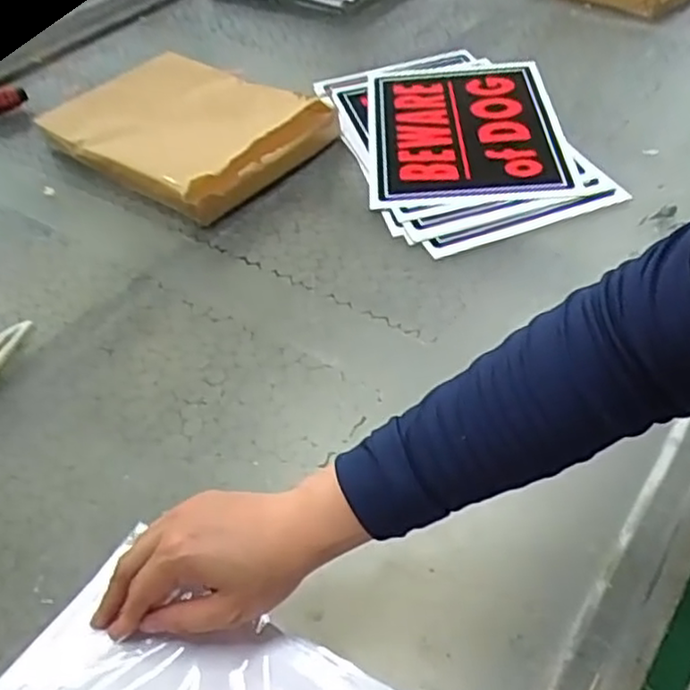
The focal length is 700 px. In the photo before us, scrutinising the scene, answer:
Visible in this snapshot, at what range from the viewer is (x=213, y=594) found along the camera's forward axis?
1.388 ft

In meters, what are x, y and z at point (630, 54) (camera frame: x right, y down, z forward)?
(0.426, -0.432, 1.047)

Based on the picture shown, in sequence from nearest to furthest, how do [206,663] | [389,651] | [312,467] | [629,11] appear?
[206,663], [389,651], [312,467], [629,11]

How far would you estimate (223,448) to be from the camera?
60.9 centimetres

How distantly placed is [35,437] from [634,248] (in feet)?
2.058

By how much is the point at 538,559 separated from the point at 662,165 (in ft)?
1.809

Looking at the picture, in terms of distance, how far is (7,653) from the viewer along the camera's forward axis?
1.634ft

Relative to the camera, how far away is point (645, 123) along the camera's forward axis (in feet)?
2.975

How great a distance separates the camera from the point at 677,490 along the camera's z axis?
0.545 metres

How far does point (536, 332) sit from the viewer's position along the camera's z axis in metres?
0.415

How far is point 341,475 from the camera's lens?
17.22 inches

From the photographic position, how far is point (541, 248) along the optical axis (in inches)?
30.07

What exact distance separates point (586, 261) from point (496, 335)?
14.7cm

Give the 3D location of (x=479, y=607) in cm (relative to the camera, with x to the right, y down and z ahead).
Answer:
(9.6, 18.7, 49.9)

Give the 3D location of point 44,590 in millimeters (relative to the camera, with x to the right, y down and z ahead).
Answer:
(-229, 187, 534)

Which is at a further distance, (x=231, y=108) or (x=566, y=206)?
(x=231, y=108)

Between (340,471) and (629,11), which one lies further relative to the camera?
(629,11)

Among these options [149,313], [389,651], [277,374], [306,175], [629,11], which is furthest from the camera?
[629,11]

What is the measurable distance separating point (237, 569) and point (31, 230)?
2.050 feet

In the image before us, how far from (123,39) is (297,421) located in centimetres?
93.8

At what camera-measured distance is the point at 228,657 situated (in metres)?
0.437

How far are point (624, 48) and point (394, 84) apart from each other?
358 millimetres

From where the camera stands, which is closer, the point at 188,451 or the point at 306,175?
the point at 188,451
